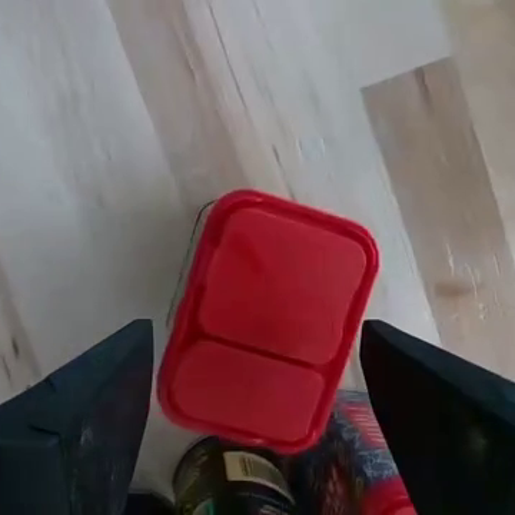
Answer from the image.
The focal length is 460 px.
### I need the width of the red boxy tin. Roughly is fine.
It's about 0.05 m across.

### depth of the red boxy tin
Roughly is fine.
Somewhere near 0.12 m.

